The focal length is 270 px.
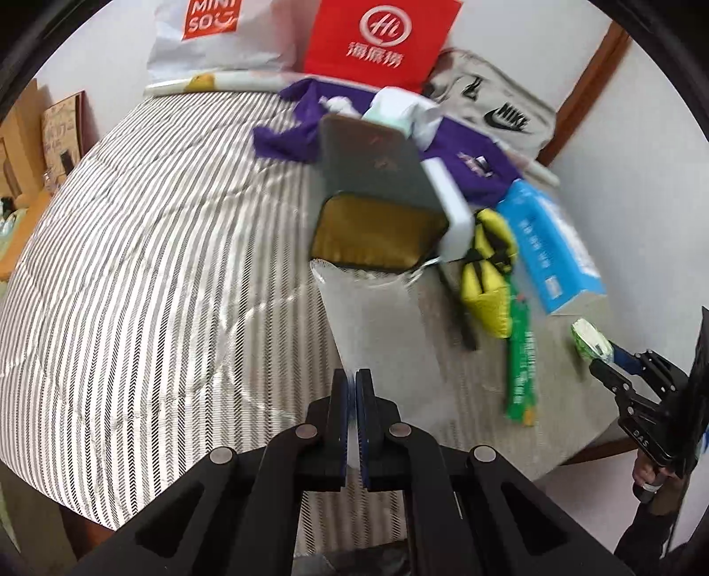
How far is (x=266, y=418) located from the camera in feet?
0.413

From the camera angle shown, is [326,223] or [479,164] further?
[479,164]

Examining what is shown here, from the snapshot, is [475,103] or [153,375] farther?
[475,103]

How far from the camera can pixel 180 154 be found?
0.653ft

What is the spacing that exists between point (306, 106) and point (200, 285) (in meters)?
0.247

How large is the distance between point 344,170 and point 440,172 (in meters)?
0.104

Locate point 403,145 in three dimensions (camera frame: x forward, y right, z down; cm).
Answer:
(17.8, 4.0, -12.3)

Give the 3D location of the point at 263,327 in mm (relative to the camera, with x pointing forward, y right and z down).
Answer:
(148, -49, 11)

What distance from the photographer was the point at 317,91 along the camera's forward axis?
0.272 m

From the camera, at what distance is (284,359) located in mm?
144

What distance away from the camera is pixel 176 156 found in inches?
7.73

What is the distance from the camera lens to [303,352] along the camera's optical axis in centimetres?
14.9

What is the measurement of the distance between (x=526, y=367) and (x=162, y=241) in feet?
0.936

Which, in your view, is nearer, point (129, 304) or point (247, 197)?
point (129, 304)

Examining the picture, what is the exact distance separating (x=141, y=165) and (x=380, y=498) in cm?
33.5

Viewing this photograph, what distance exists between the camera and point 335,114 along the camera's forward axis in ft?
0.593

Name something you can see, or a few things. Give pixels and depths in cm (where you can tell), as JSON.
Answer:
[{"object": "grey Nike bag", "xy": [500, 106], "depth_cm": 37.3}, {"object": "red paper bag", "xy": [380, 40]}, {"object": "yellow-and-black pouch", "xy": [487, 262], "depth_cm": 17.8}, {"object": "striped bed", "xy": [132, 265], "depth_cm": 13.8}, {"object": "clear plastic bag", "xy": [372, 314]}, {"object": "white Miniso bag", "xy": [212, 31]}]

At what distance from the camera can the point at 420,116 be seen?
24.8 centimetres
